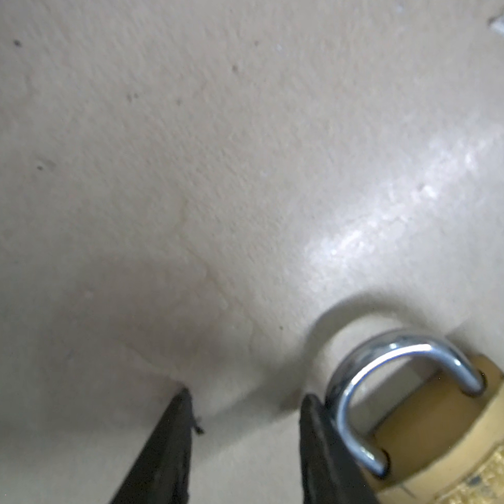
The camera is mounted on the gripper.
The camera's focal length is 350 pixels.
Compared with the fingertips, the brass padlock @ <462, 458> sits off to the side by 6cm right.
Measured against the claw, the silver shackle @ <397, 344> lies right.
